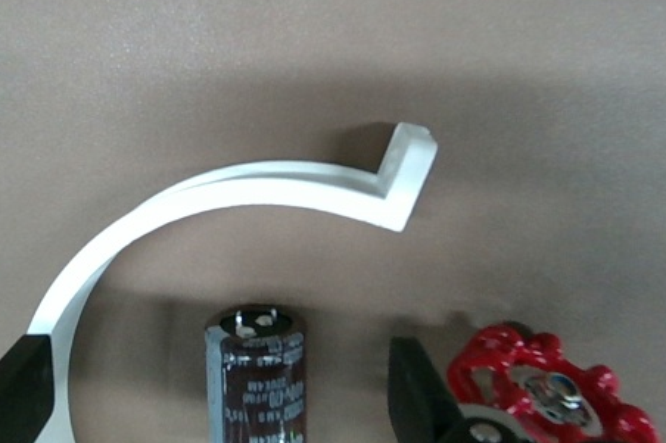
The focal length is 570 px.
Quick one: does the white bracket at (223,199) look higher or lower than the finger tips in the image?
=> In the image, the white bracket at (223,199) appears higher than the finger tips.
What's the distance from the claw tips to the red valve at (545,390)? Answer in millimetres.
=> Close to 87 millimetres.
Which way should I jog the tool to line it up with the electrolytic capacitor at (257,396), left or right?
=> Right.
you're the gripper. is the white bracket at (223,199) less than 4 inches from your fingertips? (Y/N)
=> Y.
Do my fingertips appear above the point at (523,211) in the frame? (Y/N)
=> N.
